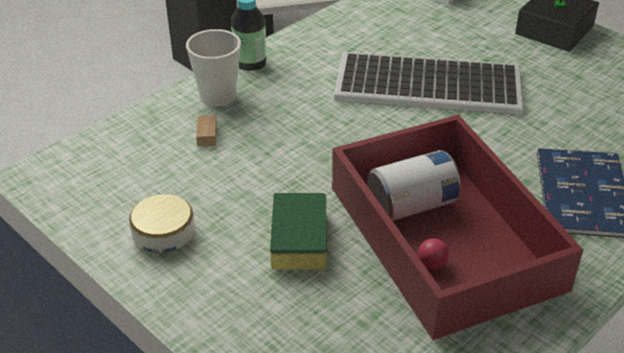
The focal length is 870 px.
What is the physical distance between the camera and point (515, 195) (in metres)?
1.14

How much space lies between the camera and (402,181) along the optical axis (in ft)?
3.76

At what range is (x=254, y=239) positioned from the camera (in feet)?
3.83

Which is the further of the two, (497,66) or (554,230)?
(497,66)

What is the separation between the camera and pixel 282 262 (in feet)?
3.65

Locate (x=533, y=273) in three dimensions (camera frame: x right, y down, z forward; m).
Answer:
(0.265, 0.116, 1.032)

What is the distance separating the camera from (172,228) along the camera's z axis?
1.13m

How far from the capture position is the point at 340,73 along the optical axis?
56.93 inches

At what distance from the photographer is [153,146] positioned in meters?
1.32

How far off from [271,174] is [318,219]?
157mm

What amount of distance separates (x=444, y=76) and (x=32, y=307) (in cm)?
74.2

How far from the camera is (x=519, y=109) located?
1371mm

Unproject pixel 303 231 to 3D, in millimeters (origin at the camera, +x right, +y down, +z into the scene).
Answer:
(-11, 71, 1124)

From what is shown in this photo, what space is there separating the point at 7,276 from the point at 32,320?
2.62 inches

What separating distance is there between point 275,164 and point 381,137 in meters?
0.17
